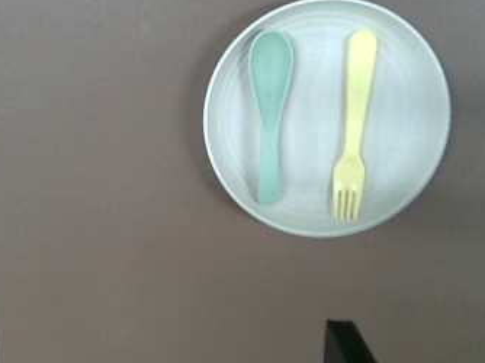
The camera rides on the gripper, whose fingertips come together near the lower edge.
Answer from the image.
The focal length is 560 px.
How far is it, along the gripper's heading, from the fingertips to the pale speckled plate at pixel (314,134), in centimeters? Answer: 32.6 cm
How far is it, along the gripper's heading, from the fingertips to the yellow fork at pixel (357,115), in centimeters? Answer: 31.4 cm
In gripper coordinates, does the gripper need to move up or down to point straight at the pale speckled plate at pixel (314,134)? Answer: Up
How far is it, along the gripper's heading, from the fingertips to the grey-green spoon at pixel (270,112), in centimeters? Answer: 31.4 cm
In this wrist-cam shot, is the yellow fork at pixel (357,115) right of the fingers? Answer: Yes
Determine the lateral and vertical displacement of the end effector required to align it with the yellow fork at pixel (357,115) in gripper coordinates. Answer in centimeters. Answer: 14.7 cm to the right, 5.4 cm up
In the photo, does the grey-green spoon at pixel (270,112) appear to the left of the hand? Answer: No
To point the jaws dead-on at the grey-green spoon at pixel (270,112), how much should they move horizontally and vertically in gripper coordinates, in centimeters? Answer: 7.3 cm to the right, 5.7 cm up
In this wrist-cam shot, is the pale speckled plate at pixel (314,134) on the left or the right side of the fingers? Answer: Right
